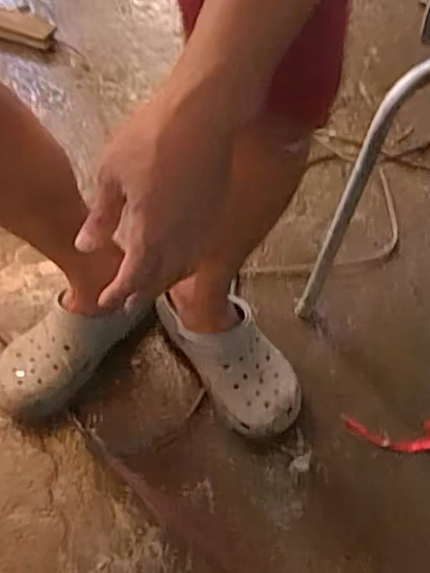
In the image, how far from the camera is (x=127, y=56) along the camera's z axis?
1.429 metres

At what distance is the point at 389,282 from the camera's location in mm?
1009

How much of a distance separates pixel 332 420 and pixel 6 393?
0.443 metres

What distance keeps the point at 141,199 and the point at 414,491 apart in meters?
0.587

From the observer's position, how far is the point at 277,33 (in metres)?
0.399

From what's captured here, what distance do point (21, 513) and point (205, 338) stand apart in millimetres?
326

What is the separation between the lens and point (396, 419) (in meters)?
0.848

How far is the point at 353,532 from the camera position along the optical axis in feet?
2.472

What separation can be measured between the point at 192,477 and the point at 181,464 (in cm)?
2.5

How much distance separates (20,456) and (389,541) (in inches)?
19.76

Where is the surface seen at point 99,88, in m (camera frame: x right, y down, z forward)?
(-0.227, -0.393, 1.303)

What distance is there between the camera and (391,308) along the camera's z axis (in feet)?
3.223

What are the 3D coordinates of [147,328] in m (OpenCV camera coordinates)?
(-0.099, 0.065, 0.931)

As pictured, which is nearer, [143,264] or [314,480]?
[143,264]

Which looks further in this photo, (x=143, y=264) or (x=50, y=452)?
(x=50, y=452)

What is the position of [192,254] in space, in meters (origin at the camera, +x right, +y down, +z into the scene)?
(-0.017, -0.025, 0.501)

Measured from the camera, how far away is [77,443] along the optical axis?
0.828m

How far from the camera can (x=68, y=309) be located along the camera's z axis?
0.870 m

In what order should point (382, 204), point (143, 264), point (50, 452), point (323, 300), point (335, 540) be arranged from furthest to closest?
point (382, 204)
point (323, 300)
point (50, 452)
point (335, 540)
point (143, 264)

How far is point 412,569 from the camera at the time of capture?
0.731 metres

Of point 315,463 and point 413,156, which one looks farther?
point 413,156

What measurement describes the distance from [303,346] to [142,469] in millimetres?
309

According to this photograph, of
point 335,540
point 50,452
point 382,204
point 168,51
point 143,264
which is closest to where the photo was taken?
point 143,264
